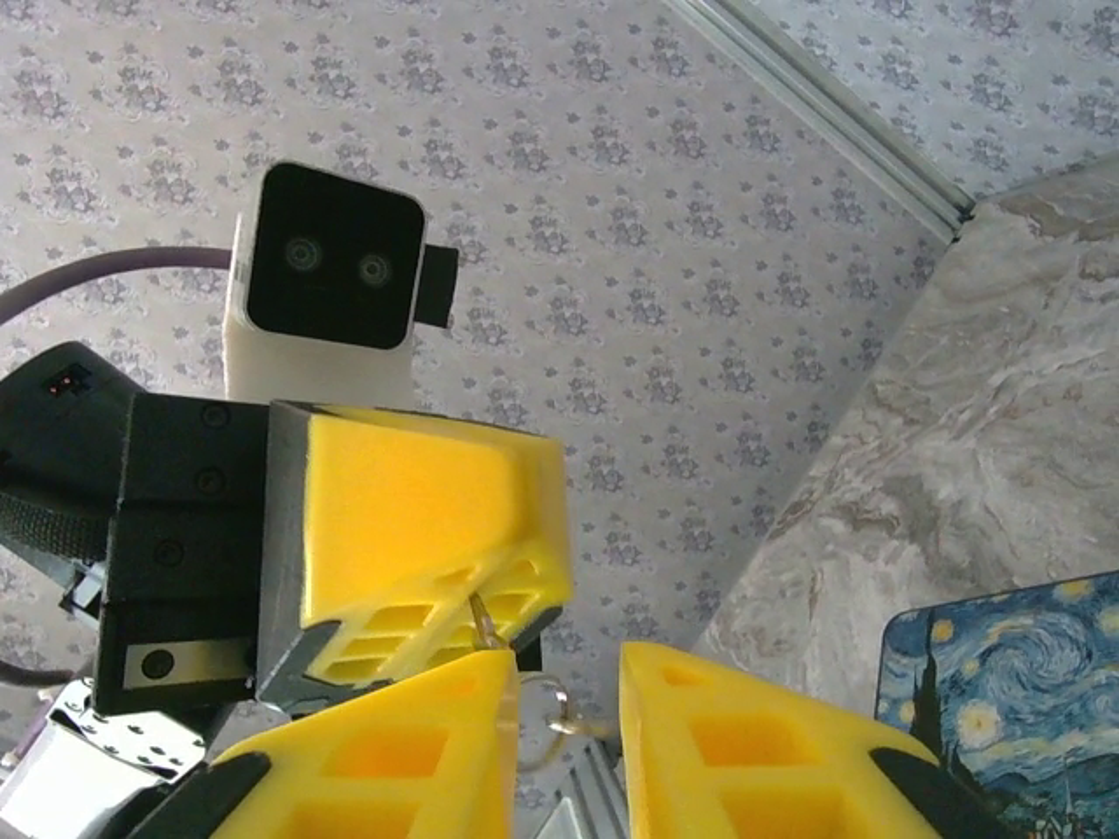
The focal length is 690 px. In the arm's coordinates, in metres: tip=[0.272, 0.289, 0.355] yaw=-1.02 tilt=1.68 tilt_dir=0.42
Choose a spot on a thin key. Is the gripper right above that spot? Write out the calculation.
Thin key: pixel (479, 616)
Spot straight below the gripper: below the picture
Gap right in the picture: about -0.012 m
Gap up in the picture: about 0.023 m
Picture right, in the arm's axes = (cos(yaw), sin(yaw)) = (cos(-1.02), sin(-1.02)) = (0.523, -0.852)
Picture up, in the arm's axes = (-sin(yaw), cos(yaw)) = (0.852, 0.523)
Move = gap right * picture right + gap up * picture up = -0.012 * (0.523, -0.852) + 0.023 * (0.852, 0.523) = (0.013, 0.022) m
New position = tip + move = (0.272, 0.289) + (0.013, 0.022) = (0.285, 0.311) m
Length of the move = sqrt(0.013^2 + 0.022^2) = 0.026 m
Lined up (within 0.02 m)? 0.026 >= 0.02, so no
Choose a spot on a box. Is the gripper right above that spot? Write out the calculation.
Box: pixel (1014, 682)
Spot straight below the gripper: below the picture
Gap right in the picture: about 0.010 m
Gap up in the picture: about 0.191 m
Picture right, in the arm's axes = (cos(yaw), sin(yaw)) = (cos(-1.02), sin(-1.02)) = (0.523, -0.852)
Picture up, in the arm's axes = (-sin(yaw), cos(yaw)) = (0.852, 0.523)
Move = gap right * picture right + gap up * picture up = 0.010 * (0.523, -0.852) + 0.191 * (0.852, 0.523) = (0.168, 0.091) m
New position = tip + move = (0.272, 0.289) + (0.168, 0.091) = (0.440, 0.380) m
Length of the move = sqrt(0.168^2 + 0.091^2) = 0.191 m
Lined up (within 0.02 m)? 0.191 >= 0.02, so no
